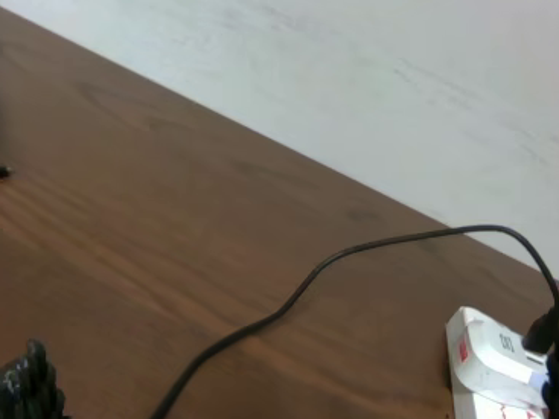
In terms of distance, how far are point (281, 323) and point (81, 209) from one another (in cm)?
17.5

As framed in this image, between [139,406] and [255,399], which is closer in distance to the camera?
[139,406]

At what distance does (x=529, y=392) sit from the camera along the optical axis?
0.327 meters

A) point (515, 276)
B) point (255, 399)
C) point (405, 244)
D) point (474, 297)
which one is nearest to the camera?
point (255, 399)

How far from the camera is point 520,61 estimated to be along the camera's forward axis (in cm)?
52.5

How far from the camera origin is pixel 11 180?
0.378 m

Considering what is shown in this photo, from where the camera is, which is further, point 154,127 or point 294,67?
point 294,67

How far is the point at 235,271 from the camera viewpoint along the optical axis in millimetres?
388

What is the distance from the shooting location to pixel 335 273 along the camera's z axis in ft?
1.436

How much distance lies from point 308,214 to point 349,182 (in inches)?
4.99

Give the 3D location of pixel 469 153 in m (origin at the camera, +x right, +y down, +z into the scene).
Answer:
(0.226, -0.067, 0.580)

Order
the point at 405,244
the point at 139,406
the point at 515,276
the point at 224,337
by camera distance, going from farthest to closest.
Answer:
the point at 515,276 → the point at 405,244 → the point at 224,337 → the point at 139,406

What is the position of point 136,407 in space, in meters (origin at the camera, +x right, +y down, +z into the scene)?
(-0.076, 0.106, 0.265)

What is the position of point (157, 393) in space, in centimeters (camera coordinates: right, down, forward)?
(-6.8, 10.3, 27.6)

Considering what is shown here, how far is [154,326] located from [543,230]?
49.5cm

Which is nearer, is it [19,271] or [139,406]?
[139,406]

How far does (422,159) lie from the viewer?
0.596 meters

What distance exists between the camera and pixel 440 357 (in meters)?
0.397

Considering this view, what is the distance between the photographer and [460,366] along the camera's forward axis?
1.137ft

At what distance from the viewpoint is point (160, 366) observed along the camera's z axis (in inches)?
11.51

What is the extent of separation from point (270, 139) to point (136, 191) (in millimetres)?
241

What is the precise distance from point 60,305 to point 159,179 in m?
0.180

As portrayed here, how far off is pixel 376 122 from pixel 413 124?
4.3 cm
